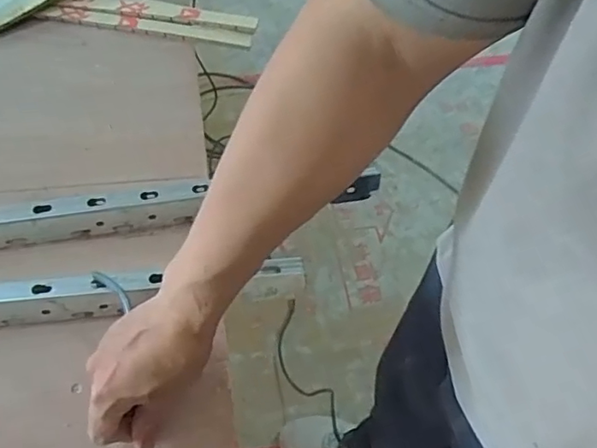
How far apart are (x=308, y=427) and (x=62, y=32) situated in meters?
0.878

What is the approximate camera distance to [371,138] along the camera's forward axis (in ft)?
1.127

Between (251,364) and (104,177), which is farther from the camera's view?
(251,364)

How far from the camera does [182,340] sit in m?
0.413

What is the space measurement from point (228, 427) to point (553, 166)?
341 mm

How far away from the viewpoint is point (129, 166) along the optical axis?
0.595 m

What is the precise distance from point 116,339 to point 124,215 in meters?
0.154

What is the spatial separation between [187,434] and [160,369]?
0.092m

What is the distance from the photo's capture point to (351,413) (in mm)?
1210

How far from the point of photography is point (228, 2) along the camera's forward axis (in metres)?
1.778

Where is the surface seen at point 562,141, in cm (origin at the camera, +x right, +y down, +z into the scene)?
(11.0, -3.5, 24.8)

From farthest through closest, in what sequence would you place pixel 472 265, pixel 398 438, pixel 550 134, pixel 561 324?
pixel 398 438 → pixel 472 265 → pixel 561 324 → pixel 550 134

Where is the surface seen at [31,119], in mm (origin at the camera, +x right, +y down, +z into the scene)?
(-300, -117, 618)

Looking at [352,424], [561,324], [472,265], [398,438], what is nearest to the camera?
[561,324]

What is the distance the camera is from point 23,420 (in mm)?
469

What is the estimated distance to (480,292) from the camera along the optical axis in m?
0.353

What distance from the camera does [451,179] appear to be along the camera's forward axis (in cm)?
156.7

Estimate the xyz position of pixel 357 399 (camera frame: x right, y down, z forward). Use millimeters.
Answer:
(119, 360, 1229)

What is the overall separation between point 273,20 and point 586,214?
1687 millimetres

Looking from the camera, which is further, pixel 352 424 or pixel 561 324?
pixel 352 424

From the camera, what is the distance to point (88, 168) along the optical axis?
58.5 centimetres

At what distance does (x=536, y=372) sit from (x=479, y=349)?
2.15 inches
